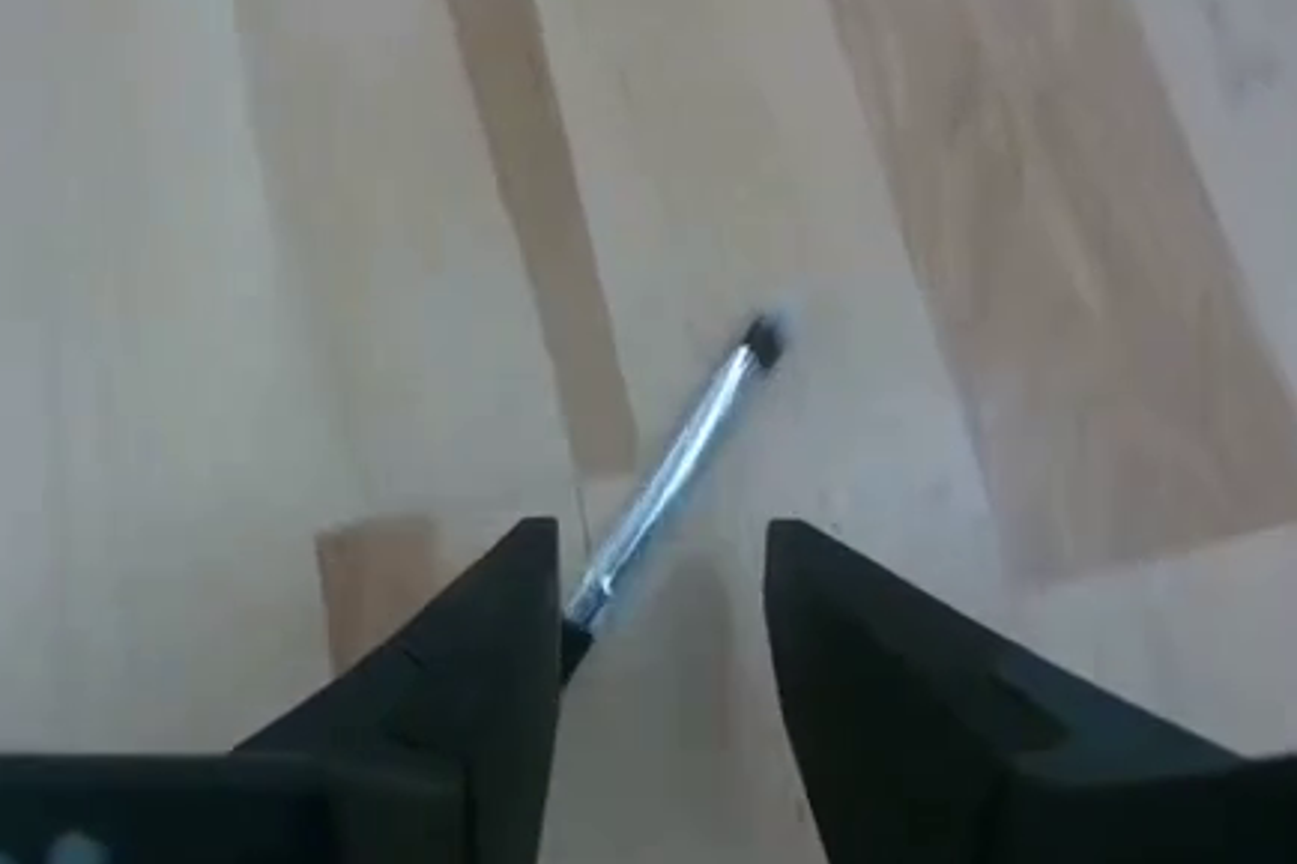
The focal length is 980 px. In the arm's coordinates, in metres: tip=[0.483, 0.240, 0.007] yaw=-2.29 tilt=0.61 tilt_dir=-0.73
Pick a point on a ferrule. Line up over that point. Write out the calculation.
Ferrule: pixel (629, 545)
Going straight down, the gripper lands at: (652, 564)
Gap right in the picture ≈ -0.003 m
Gap up in the picture ≈ 0.002 m
Picture right, in the arm's axes = (cos(yaw), sin(yaw)) = (cos(-2.29), sin(-2.29)) = (-0.659, -0.752)
Picture up, in the arm's axes = (-sin(yaw), cos(yaw)) = (0.752, -0.659)
Move = gap right × picture right + gap up × picture up = -0.003 × (-0.659, -0.752) + 0.002 × (0.752, -0.659) = (0.003, 0.001) m
New position = tip + move = (0.483, 0.240) + (0.003, 0.001) = (0.486, 0.241) m
Distance to move = √(0.003² + 0.001²) = 0.003 m
Lined up before the move (within 0.02 m)? 0.003 < 0.02, so yes
